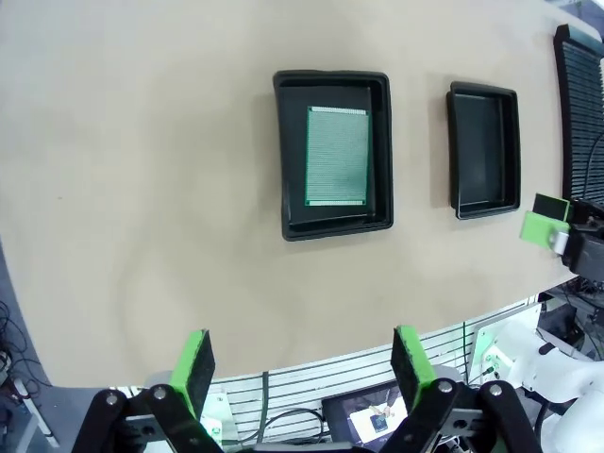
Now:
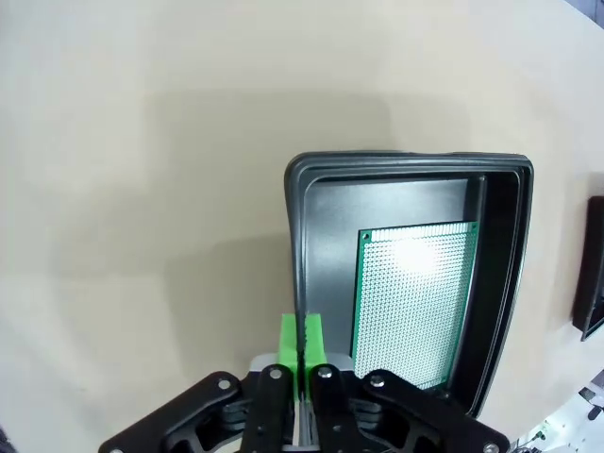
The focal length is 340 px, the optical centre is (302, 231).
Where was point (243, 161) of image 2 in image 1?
[150, 64]
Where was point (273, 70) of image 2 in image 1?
[167, 21]
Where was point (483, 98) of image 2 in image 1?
[304, 20]
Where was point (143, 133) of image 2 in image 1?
[107, 55]
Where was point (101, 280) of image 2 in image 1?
[80, 127]
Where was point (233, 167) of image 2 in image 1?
[146, 67]
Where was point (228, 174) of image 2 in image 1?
[143, 70]
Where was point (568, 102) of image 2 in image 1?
[405, 18]
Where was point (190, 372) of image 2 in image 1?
[118, 181]
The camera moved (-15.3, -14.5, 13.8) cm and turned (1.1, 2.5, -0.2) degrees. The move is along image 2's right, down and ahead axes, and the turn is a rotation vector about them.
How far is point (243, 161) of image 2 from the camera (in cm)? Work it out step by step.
Same point in image 1: (150, 64)
Lens distortion: too large to triangulate
Depth by eye ≈ 18.7 cm
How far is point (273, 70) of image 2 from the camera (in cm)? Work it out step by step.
Same point in image 1: (167, 21)
Lens distortion: too large to triangulate
Depth by eye ≈ 18.0 cm
